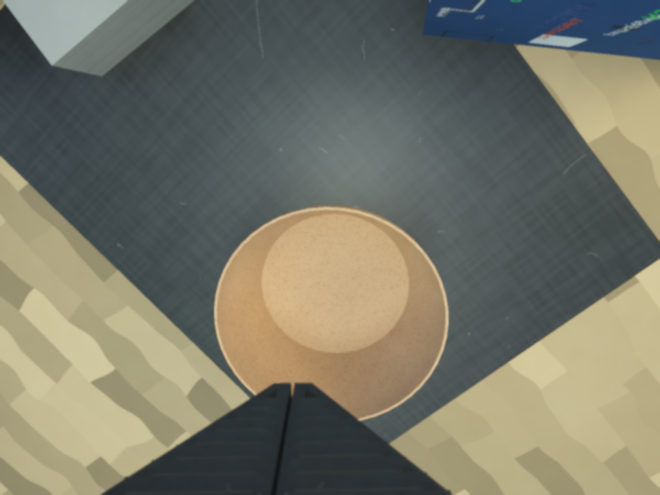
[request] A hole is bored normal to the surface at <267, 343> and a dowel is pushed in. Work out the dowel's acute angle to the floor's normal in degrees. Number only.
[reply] 73
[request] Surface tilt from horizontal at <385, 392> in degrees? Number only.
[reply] 82
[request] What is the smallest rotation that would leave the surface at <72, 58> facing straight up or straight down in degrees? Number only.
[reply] 90
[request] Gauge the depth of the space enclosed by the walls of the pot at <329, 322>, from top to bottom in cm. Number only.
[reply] 5
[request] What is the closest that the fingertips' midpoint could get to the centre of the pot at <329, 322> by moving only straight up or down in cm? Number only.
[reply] 2
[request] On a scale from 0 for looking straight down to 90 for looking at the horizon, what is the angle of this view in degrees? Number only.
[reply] 16
